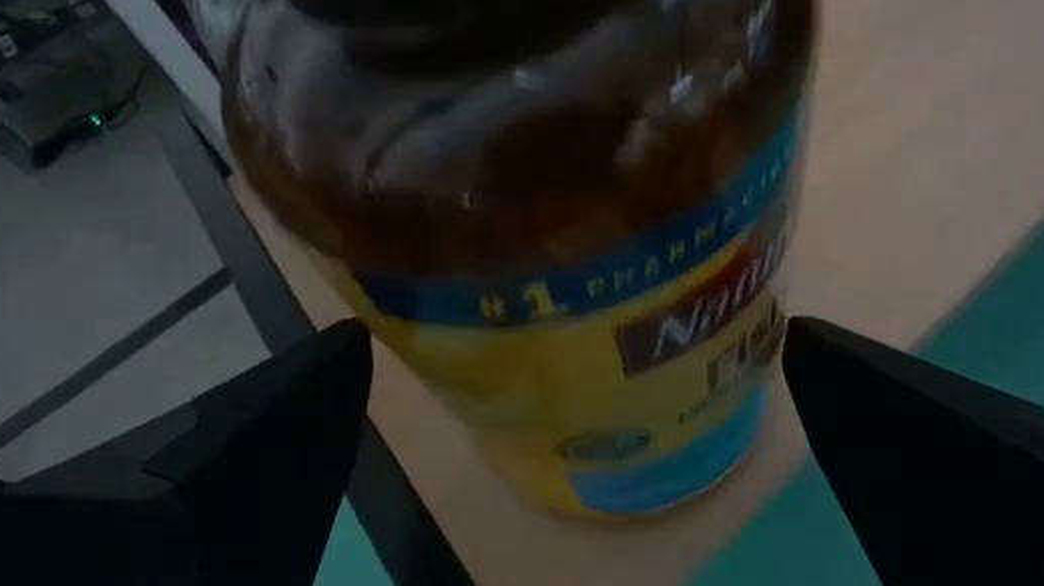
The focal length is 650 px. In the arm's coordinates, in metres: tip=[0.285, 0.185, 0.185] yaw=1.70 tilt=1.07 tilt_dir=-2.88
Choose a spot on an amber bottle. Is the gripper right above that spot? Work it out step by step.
Amber bottle: pixel (537, 213)
Going straight down, the gripper lands at: (581, 349)
Offset right in the picture ~ 0.004 m
Offset up in the picture ~ -0.015 m (measured parallel to the ground, though from here the point appears above the landing spot)
Picture right, in the arm's axes = (cos(yaw), sin(yaw)) = (cos(1.70), sin(1.70)) = (-0.129, 0.992)
Picture up, in the arm's axes = (-sin(yaw), cos(yaw)) = (-0.992, -0.129)
Move = offset right * picture right + offset up * picture up = 0.004 * (-0.129, 0.992) + (-0.015) * (-0.992, -0.129) = (0.014, 0.006) m
New position = tip + move = (0.285, 0.185) + (0.014, 0.006) = (0.299, 0.191) m
Distance to move = sqrt(0.014**2 + 0.006**2) = 0.015 m
Lined up (within 0.02 m)? 0.015 < 0.02, so yes
